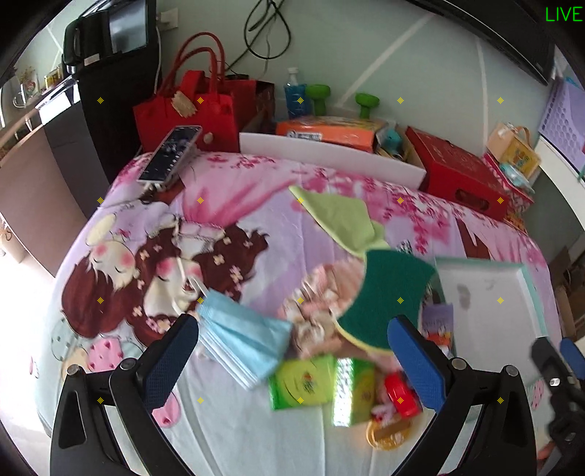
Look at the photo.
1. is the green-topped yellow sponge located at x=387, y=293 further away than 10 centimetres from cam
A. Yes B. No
A. Yes
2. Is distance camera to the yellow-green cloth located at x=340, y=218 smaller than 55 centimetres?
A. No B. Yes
B. Yes
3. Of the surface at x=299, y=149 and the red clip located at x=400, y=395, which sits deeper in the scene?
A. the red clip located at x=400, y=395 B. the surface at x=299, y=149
B. the surface at x=299, y=149
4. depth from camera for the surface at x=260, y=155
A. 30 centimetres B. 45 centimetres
B. 45 centimetres
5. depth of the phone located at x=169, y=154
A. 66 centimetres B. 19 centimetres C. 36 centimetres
C. 36 centimetres
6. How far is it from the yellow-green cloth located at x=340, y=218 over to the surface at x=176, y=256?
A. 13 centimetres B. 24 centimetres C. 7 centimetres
B. 24 centimetres
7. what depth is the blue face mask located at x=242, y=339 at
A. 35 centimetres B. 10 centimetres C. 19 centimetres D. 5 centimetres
C. 19 centimetres
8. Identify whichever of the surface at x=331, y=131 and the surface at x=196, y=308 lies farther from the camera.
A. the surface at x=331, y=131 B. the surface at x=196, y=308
A. the surface at x=331, y=131
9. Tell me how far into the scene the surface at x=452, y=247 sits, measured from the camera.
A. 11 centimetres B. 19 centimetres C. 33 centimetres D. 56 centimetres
C. 33 centimetres
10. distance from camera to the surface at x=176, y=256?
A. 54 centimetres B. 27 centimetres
B. 27 centimetres
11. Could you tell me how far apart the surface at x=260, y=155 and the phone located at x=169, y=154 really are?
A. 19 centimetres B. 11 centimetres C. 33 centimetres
A. 19 centimetres
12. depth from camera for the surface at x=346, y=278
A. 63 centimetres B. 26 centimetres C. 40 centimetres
B. 26 centimetres
